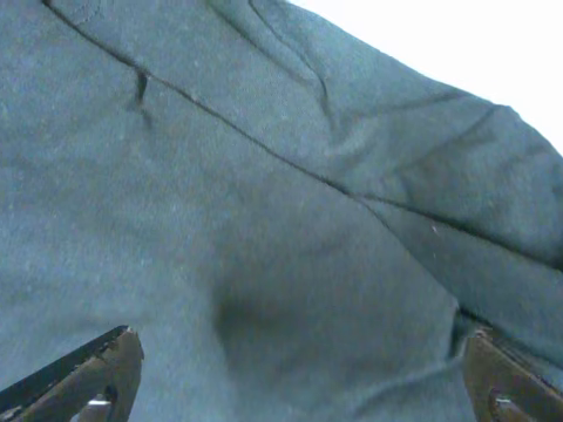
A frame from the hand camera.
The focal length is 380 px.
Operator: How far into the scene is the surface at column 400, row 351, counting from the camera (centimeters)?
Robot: 13.6 cm.
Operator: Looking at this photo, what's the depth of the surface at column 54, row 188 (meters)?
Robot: 0.163 m.
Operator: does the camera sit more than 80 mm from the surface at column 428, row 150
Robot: Yep.
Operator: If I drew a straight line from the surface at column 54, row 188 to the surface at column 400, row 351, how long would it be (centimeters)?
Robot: 15.3 cm.
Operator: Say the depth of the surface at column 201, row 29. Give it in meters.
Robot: 0.153 m.
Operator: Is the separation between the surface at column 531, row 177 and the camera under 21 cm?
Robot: Yep.
